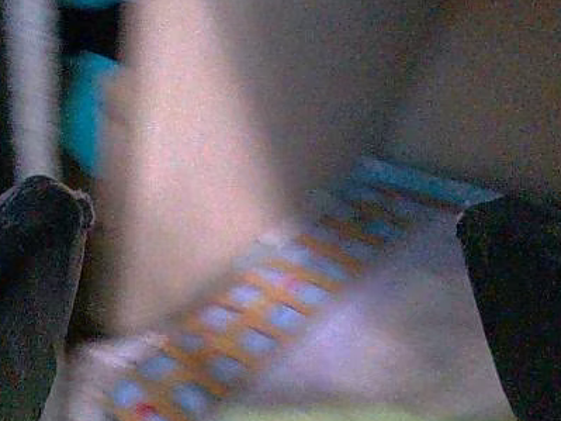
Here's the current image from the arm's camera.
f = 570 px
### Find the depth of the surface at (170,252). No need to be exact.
around 49 centimeters

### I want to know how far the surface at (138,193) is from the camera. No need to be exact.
around 42 centimeters

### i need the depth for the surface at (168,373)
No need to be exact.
around 44 centimeters

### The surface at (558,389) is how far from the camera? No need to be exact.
around 8 centimeters

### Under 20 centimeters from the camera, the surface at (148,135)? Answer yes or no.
no

